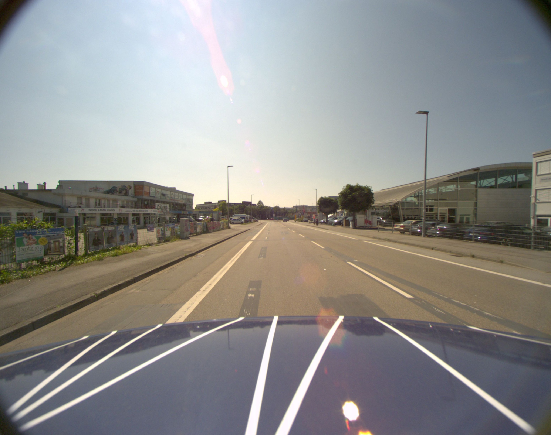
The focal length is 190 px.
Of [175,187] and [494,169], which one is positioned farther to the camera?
[175,187]

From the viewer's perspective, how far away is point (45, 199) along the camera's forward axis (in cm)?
3140

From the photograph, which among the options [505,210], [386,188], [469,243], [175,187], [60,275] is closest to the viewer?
[60,275]

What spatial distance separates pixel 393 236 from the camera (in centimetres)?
1665

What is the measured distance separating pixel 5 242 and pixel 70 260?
1.49 meters

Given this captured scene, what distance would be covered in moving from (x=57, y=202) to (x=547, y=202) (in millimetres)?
65580

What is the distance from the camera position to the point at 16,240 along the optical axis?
16.3 feet

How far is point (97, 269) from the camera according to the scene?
599 cm

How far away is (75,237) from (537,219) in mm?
38782

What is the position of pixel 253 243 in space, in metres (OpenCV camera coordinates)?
(-1.62, 1.63, 13.41)

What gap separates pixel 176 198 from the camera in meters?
62.7

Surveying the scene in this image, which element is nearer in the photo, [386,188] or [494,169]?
[494,169]

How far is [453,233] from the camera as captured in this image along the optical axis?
1242 centimetres

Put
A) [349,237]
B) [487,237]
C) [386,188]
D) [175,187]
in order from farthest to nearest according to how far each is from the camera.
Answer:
[175,187] → [386,188] → [349,237] → [487,237]

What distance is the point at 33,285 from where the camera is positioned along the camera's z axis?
14.8 ft

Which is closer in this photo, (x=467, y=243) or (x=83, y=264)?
(x=83, y=264)

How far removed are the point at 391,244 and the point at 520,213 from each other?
3454 centimetres

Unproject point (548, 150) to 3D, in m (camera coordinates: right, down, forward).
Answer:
(29.01, -7.36, 20.64)

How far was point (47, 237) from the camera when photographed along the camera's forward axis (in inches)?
223

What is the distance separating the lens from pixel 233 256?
866cm

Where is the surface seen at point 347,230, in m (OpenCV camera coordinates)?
(9.35, 1.49, 25.63)

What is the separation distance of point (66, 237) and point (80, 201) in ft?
128

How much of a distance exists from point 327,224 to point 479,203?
936 inches
